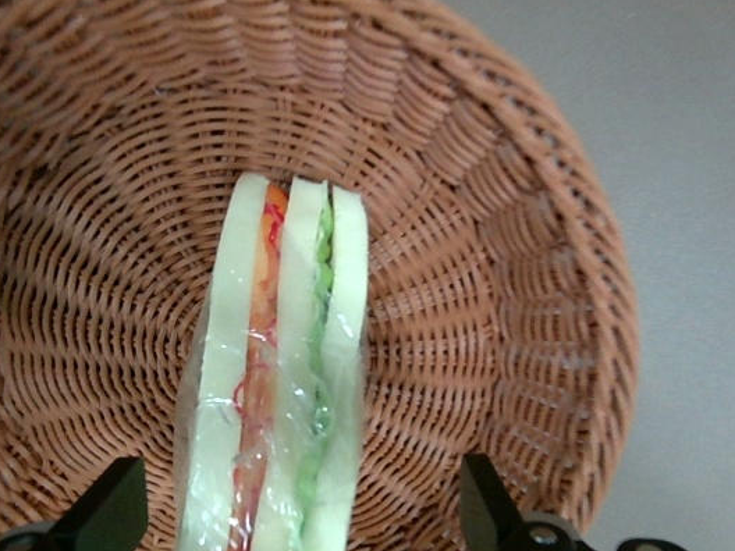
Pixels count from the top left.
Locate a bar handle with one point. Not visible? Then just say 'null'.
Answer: null
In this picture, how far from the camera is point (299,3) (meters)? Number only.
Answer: 0.172
